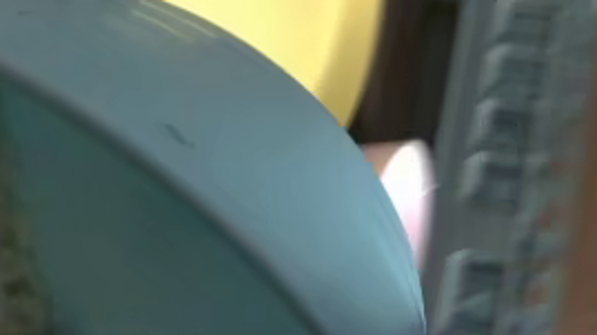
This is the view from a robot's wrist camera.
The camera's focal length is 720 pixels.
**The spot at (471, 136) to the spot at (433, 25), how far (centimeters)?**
8.9

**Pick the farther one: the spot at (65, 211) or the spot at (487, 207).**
spot at (487, 207)

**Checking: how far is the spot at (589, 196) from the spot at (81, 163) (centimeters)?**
105.9

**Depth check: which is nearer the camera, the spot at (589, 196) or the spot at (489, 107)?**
spot at (489, 107)

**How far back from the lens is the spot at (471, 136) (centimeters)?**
50.3

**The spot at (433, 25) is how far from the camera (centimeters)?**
52.3

